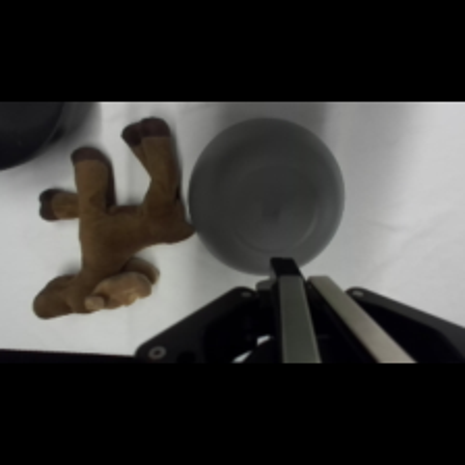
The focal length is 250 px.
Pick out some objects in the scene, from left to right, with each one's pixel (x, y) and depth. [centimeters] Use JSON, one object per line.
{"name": "black bowl", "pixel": [25, 127], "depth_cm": 26.0}
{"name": "brown plush toy", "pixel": [111, 277], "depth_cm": 25.9}
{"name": "gray bowl", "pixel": [264, 189], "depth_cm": 22.8}

